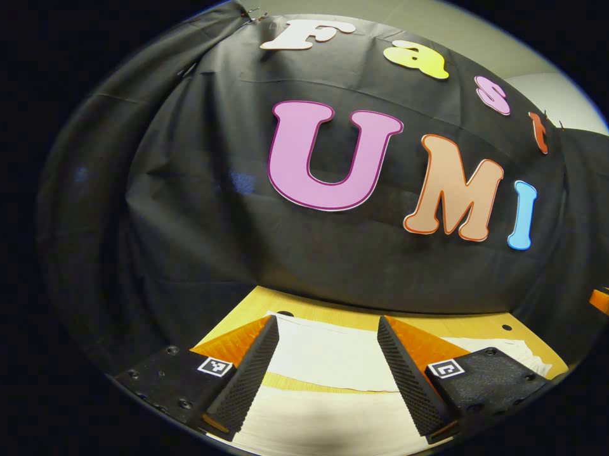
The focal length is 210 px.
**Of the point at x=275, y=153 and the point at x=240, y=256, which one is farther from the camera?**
point at x=240, y=256

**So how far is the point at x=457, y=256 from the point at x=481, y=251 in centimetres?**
8.8

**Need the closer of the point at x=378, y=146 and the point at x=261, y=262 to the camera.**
point at x=378, y=146

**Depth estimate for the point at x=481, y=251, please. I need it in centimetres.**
39.8

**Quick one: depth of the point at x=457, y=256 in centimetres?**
42.2

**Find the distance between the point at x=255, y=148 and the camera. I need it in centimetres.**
48.0

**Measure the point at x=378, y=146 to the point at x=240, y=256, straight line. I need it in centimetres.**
49.7

